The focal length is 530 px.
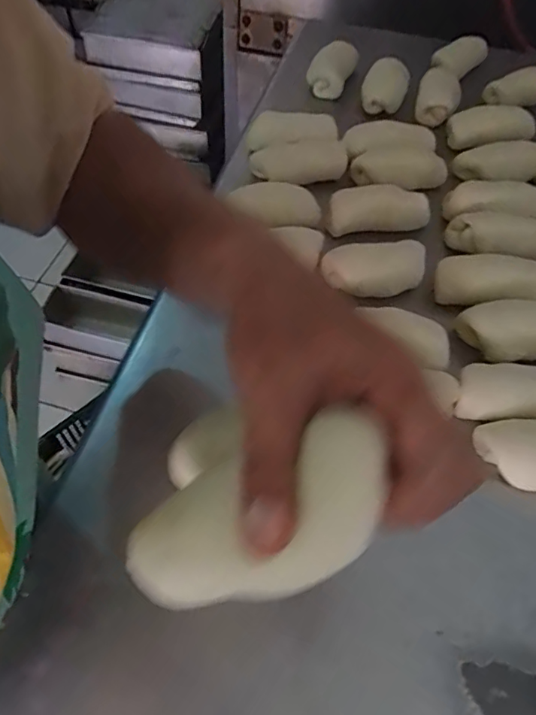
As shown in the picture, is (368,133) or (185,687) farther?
(368,133)

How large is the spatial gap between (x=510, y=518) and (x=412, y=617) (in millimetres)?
118

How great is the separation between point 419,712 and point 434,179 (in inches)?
22.04

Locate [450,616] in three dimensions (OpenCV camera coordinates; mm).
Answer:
(129, 183, 374)

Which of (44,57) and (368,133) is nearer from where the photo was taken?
(44,57)

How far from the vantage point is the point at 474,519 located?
0.415 m

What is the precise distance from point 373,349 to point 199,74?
1787 mm

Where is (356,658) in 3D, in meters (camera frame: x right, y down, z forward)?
(0.059, 0.201, 0.354)

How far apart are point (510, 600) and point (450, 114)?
599 mm

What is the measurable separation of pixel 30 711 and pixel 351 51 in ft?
2.868

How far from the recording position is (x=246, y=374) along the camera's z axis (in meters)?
0.209

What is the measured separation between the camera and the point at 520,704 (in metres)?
0.348

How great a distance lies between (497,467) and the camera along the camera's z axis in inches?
17.42

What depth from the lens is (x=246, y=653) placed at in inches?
14.15

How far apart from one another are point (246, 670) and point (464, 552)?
181 millimetres

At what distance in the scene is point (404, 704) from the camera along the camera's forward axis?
0.342 m

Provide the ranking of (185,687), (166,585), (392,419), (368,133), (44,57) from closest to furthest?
(392,419), (166,585), (44,57), (185,687), (368,133)

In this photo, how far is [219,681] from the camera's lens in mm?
353

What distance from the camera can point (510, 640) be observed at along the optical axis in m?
0.369

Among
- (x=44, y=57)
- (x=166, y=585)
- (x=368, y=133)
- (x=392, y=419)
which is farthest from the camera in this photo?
(x=368, y=133)

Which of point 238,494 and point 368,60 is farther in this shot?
point 368,60

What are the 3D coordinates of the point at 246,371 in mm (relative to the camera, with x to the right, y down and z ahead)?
(-8, 6, 209)

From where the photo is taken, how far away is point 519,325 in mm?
496
